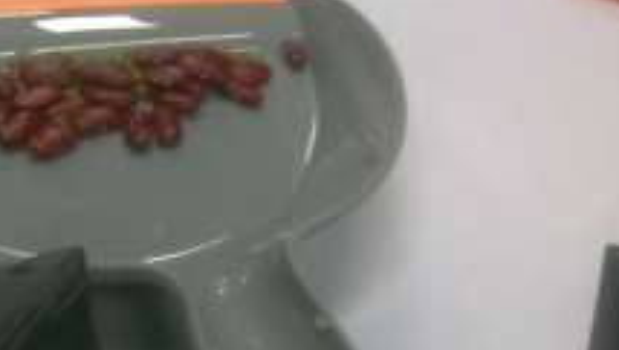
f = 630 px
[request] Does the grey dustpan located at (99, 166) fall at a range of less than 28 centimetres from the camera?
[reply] Yes
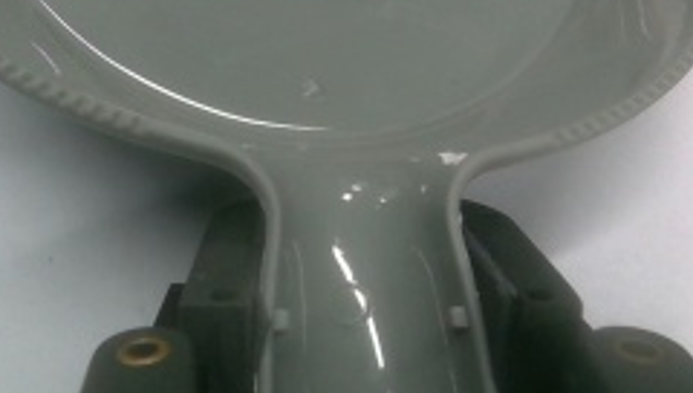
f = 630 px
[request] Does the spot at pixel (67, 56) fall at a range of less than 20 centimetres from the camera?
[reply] Yes
